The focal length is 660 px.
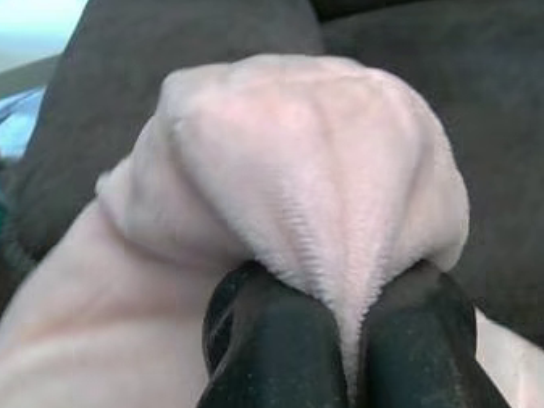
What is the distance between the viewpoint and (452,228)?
0.101 meters

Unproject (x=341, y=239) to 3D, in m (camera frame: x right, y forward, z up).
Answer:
(0.008, 0.079, -0.004)

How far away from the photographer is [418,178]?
0.094 m

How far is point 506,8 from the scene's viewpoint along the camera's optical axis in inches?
33.61

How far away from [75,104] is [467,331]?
514 millimetres

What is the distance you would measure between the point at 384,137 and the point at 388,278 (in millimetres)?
22

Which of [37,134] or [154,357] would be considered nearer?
[154,357]

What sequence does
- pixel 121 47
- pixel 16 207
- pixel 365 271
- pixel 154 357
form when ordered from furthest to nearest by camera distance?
pixel 121 47 > pixel 16 207 > pixel 154 357 > pixel 365 271

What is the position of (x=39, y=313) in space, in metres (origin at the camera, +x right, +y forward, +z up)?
(-0.048, 0.133, -0.022)

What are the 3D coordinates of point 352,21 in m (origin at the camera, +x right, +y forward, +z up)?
(0.110, 0.901, 0.249)

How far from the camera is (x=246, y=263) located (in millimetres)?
89

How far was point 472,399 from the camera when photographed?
0.061 metres

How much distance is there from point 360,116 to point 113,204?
0.050 m

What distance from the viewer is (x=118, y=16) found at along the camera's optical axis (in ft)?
2.208

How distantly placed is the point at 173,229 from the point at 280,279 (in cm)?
2.7

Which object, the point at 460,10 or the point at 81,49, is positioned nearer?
the point at 81,49

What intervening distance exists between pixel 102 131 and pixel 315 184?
45.5 cm

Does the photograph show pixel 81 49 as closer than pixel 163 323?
No

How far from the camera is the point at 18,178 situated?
1.716ft

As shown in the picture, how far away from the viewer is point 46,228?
481 mm

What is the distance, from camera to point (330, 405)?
61 mm

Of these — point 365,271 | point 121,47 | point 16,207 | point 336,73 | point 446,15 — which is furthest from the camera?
point 446,15
